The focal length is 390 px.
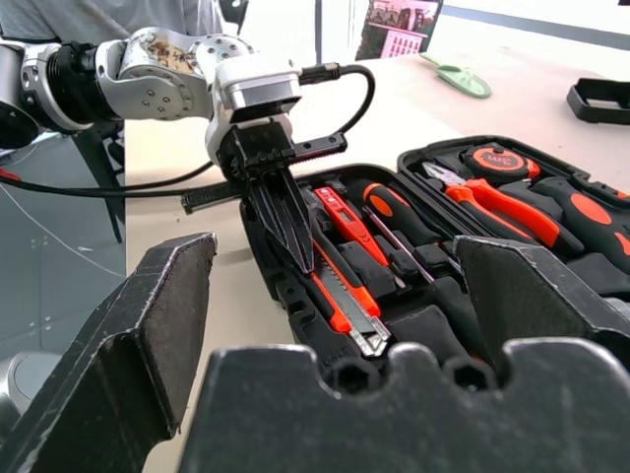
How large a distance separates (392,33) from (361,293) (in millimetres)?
992

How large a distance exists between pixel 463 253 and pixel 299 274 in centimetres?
15.8

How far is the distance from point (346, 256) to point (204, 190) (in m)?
0.11

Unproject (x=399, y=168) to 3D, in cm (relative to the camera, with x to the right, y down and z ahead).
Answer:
(8.0, -5.8, 35.2)

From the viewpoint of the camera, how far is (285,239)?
25.1cm

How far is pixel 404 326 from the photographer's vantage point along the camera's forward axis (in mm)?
221

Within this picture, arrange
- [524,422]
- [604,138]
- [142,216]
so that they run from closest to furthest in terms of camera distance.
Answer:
[524,422] < [142,216] < [604,138]

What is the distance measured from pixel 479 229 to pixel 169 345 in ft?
0.84

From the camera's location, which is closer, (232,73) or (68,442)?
(68,442)

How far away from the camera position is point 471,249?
0.316 ft

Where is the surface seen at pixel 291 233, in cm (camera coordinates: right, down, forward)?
(-1.2, 0.0, 25.5)

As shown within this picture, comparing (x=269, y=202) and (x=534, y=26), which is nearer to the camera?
(x=269, y=202)

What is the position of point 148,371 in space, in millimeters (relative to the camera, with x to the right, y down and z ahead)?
(-26, 22, 61)

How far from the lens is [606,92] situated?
54.9 centimetres

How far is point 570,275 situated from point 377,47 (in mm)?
1162

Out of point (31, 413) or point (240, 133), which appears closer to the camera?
point (31, 413)

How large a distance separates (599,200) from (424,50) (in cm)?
78.8

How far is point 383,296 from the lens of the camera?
0.24 metres

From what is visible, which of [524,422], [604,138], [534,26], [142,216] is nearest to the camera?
[524,422]

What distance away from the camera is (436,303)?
0.23 meters

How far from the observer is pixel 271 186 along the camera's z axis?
0.26 m

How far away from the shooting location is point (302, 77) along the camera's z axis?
24.6 cm

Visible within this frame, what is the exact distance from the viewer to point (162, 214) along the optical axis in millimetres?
357
